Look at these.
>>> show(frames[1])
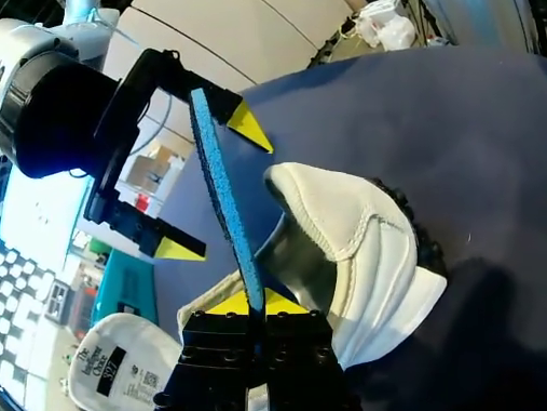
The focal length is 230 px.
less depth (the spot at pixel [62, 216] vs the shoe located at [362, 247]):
The shoe located at [362, 247]
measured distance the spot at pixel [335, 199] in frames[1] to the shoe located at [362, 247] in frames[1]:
2.1 cm
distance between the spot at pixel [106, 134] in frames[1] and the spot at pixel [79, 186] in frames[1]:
144.7 cm
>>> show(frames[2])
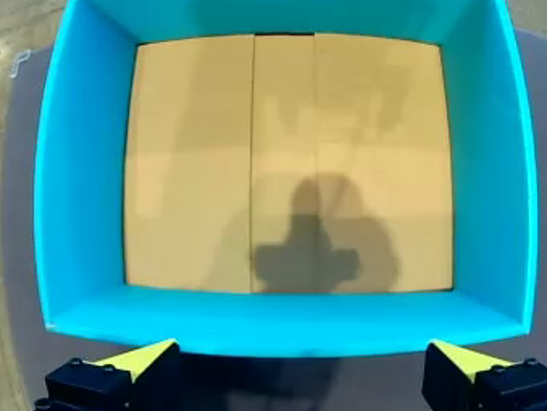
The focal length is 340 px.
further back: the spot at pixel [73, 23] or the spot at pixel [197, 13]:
The spot at pixel [197, 13]
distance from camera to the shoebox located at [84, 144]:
28.0 cm
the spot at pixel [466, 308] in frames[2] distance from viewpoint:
24.4 cm
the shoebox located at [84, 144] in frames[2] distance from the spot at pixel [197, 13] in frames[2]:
16.9 cm
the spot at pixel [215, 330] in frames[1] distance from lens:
6.7 cm
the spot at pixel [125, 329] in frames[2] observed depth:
21.9 cm
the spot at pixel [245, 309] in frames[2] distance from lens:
28.0 cm
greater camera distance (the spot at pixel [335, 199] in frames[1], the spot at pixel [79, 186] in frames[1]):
The spot at pixel [79, 186] in frames[1]
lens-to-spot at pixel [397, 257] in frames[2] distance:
32.5 cm
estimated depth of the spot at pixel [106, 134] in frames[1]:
11.4 cm
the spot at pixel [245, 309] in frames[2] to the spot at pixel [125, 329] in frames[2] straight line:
10.4 cm
